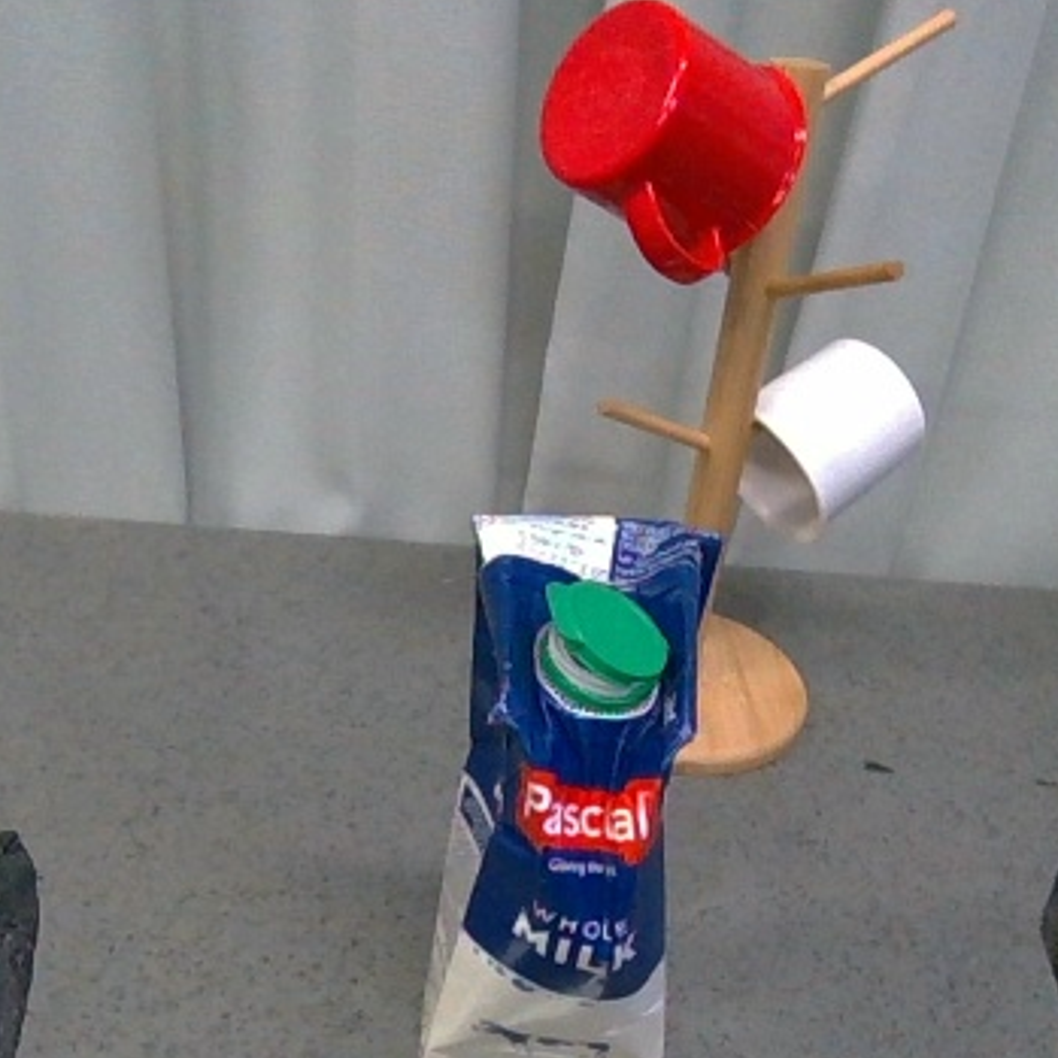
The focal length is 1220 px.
Suppose the red cup and the green cap located at (607, 653) traded containers that were each made to measure. Which would end up not fitting, the red cup or the green cap located at (607, 653)?
1) the green cap
2) the red cup
2) the red cup
Scanning upward from the bottom edge of the image, which of the green cap located at (607, 653) or the red cup do you hit last?
1) the red cup
2) the green cap
1) the red cup
With only a small cloth at hand, which would be easier to cover completely, the green cap located at (607, 653) or the red cup?
1) the red cup
2) the green cap
2) the green cap
